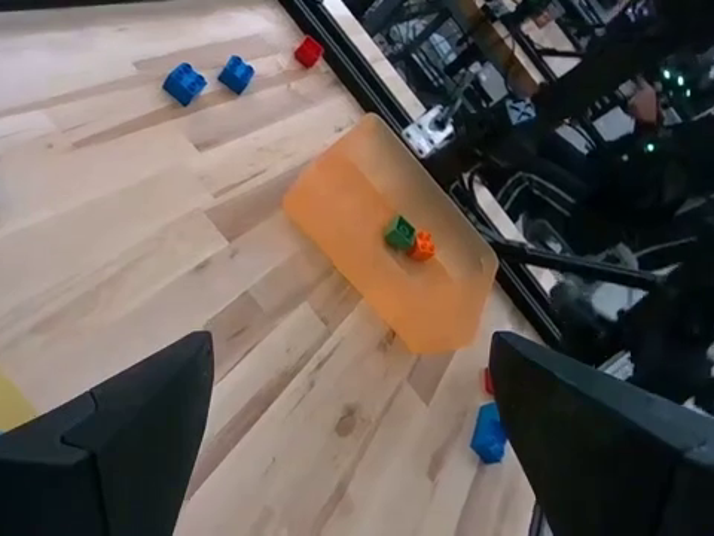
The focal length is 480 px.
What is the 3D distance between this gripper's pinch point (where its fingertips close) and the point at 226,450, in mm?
292

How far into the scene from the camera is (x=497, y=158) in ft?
2.247

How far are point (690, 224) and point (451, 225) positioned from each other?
174.2 cm

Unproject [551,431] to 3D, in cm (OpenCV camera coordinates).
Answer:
(3.4, 2.9, 8.7)

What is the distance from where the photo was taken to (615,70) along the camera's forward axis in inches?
23.04

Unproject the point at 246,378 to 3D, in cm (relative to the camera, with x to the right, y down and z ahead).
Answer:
(-9.3, 9.3, 39.6)

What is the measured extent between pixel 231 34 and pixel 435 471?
56.3 centimetres

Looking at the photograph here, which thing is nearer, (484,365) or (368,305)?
(368,305)

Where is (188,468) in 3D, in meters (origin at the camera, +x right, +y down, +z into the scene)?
(-0.032, 0.038, 0.088)

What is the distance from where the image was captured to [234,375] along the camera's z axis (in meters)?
0.390

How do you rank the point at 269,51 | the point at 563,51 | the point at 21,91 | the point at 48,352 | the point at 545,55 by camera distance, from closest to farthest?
1. the point at 48,352
2. the point at 21,91
3. the point at 269,51
4. the point at 545,55
5. the point at 563,51

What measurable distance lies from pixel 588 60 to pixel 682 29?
0.092 m

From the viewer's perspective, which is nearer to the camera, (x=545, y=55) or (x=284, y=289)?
(x=284, y=289)

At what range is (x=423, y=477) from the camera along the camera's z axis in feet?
1.582

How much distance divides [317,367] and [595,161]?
6.253 ft

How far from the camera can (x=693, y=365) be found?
43.1 cm

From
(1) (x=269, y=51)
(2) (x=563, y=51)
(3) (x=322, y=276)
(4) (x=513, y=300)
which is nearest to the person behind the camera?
(3) (x=322, y=276)

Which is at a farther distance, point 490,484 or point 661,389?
point 490,484

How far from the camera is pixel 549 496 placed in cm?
8.8

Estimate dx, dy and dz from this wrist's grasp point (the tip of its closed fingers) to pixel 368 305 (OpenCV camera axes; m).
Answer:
(0.011, 0.022, 0.430)

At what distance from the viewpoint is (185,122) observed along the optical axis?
18.81 inches

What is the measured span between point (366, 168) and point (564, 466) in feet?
1.934

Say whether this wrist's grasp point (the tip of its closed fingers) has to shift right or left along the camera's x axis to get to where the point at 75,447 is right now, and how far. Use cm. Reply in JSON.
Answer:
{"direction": "left", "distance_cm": 3.4}

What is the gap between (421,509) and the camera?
461 millimetres

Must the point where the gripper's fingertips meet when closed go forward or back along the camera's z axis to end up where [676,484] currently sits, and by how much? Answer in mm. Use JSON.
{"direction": "back", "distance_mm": 47}

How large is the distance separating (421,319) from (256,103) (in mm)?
318

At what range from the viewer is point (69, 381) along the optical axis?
0.997 feet
